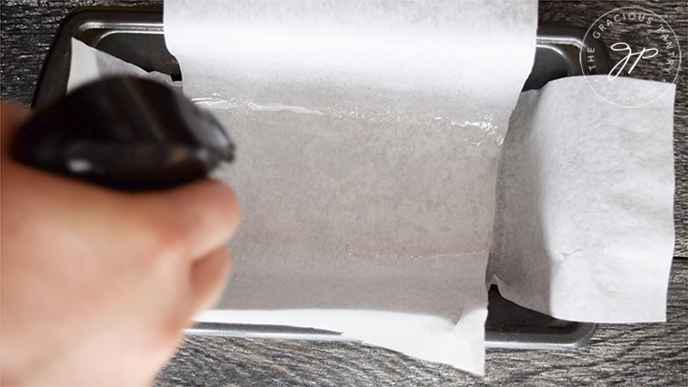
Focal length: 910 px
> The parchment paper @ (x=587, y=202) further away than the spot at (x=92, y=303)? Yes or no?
yes
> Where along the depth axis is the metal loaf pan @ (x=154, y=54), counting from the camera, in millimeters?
approximately 418 millimeters
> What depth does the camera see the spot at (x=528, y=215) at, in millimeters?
approximately 406 millimeters
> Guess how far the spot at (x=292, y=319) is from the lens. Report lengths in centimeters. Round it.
approximately 37 centimeters
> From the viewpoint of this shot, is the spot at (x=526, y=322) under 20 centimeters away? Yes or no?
no
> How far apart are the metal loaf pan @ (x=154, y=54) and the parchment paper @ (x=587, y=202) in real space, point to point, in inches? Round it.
approximately 8 inches
